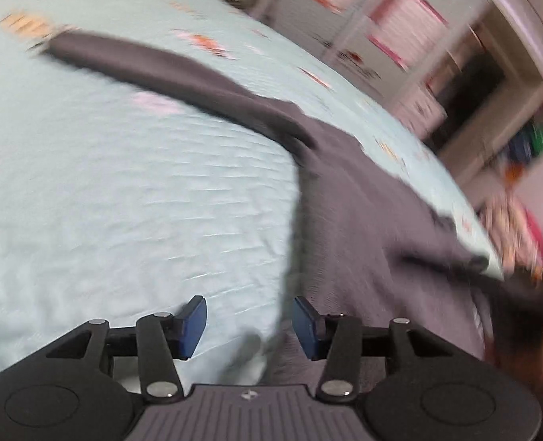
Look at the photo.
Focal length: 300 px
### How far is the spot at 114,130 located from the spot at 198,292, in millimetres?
approximately 155 mm

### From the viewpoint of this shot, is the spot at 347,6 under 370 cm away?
yes

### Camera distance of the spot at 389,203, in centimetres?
approximately 46.4 cm

